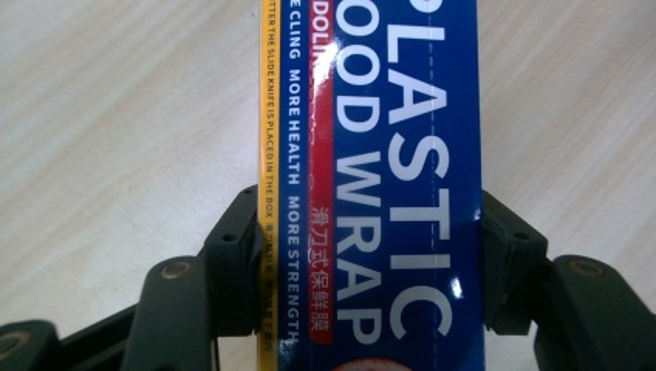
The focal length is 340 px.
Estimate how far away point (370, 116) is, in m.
0.064
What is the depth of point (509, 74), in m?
0.137
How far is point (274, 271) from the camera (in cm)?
6.7
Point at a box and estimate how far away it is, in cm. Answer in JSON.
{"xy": [370, 204], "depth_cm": 6.3}
